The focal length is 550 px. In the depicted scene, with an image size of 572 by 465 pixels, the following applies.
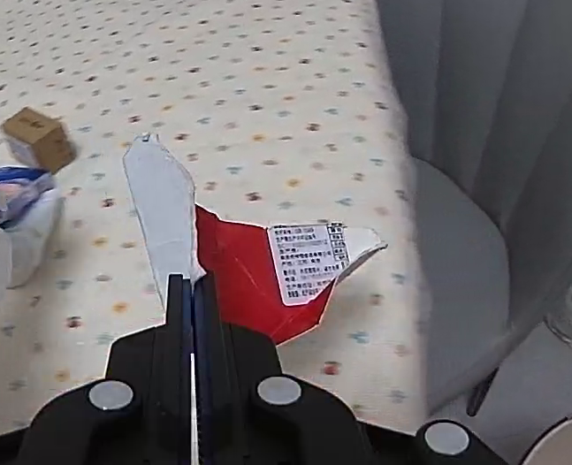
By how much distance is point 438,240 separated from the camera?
67.4 cm

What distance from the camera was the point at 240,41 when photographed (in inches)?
17.79

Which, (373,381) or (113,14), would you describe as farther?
(113,14)

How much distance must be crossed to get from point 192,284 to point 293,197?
0.203 m

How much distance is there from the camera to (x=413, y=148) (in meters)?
0.773

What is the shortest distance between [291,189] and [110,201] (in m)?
0.112

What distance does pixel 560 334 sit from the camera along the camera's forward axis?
102.7 centimetres

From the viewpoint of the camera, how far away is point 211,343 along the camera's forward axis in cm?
9.9

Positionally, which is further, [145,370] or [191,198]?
[191,198]

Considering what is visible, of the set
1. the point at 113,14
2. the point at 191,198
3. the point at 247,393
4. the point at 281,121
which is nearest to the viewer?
the point at 247,393

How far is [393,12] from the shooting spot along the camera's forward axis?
67.2 centimetres

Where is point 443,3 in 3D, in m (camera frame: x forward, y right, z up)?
(0.640, 0.214, 0.283)

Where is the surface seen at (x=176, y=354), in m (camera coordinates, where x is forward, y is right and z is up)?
(0.095, -0.019, -0.022)

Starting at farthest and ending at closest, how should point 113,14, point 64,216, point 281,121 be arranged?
1. point 113,14
2. point 281,121
3. point 64,216

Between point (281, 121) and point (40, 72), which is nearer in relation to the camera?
point (281, 121)

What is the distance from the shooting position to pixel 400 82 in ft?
2.383

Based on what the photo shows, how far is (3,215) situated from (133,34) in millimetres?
270

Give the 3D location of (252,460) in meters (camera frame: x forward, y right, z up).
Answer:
(0.076, -0.004, -0.034)

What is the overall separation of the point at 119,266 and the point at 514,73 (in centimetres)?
52.2

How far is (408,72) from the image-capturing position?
711 mm

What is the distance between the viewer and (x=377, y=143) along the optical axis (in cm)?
34.9

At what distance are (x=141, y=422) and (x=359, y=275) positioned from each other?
209 mm

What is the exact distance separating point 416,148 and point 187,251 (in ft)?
2.280
